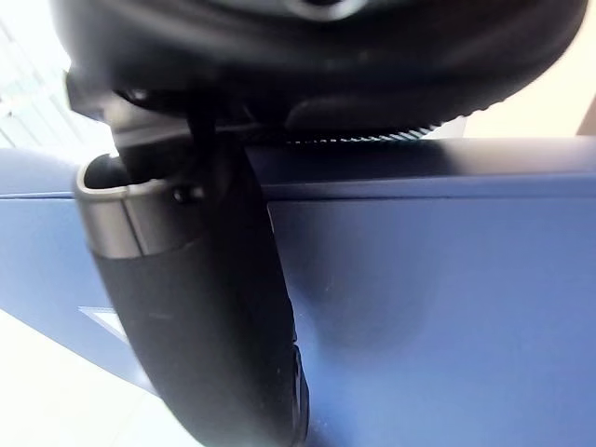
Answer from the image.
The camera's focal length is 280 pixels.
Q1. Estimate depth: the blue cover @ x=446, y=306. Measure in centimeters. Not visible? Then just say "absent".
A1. Around 8.6 centimeters

